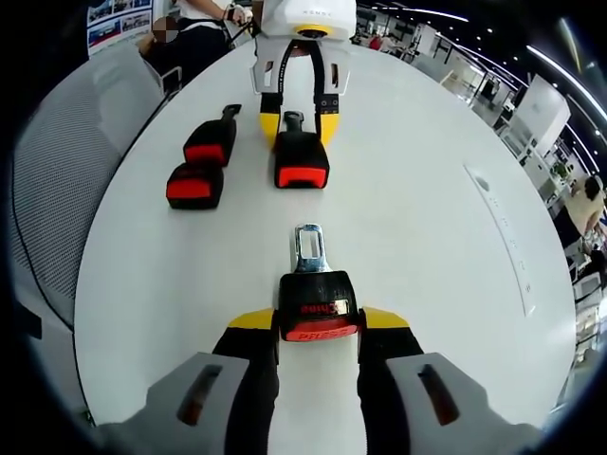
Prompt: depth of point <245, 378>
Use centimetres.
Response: 5.0cm

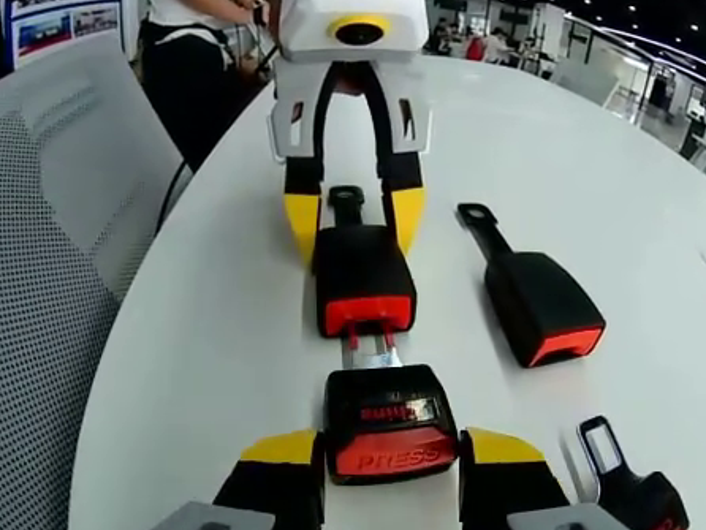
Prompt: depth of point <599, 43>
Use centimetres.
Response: 338.1cm

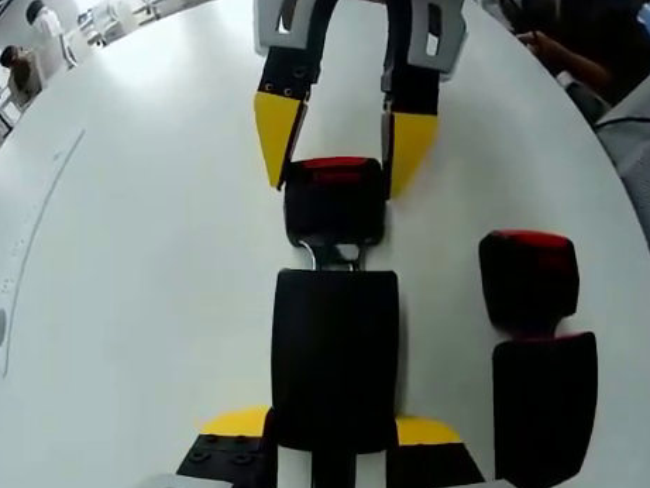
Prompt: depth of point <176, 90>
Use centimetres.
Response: 24.7cm

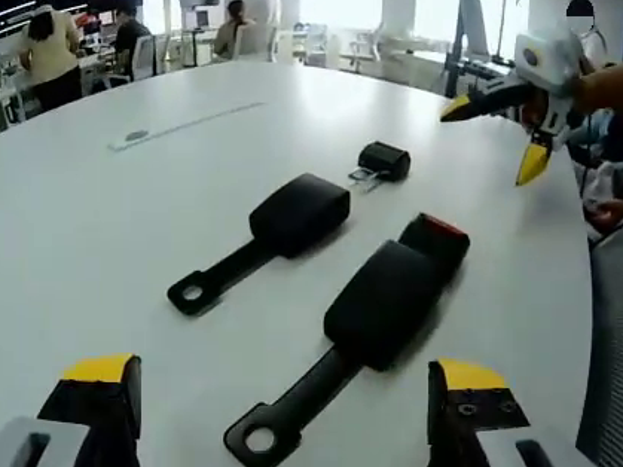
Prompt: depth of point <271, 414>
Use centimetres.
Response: 13.6cm

